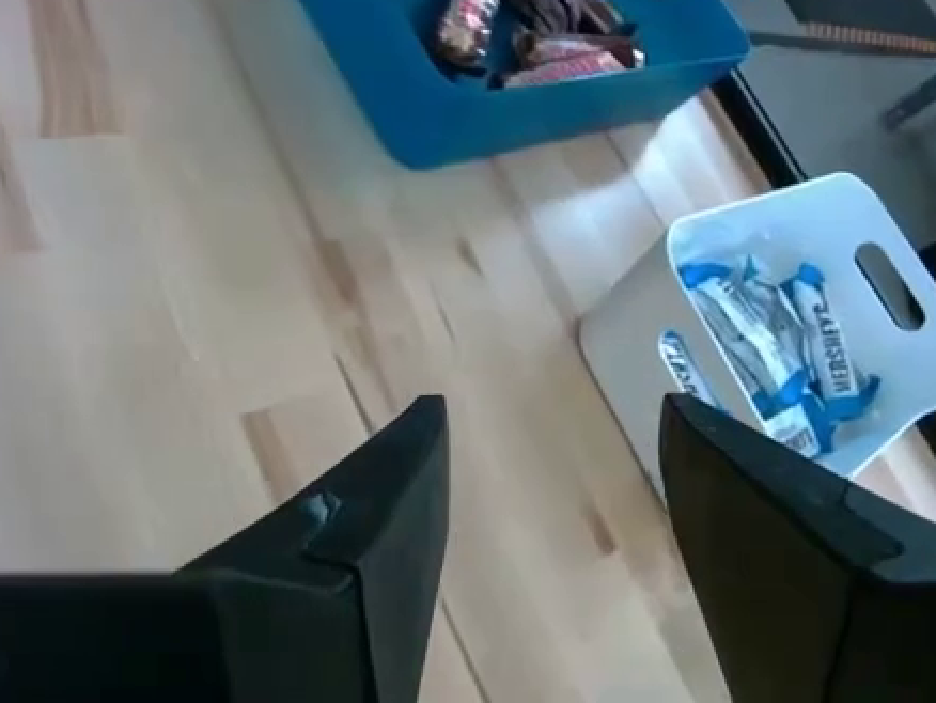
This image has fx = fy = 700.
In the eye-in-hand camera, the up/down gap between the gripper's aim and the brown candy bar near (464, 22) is 2.9 inches up.
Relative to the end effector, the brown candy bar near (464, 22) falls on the left.
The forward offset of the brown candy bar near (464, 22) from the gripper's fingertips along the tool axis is 12.7 inches.
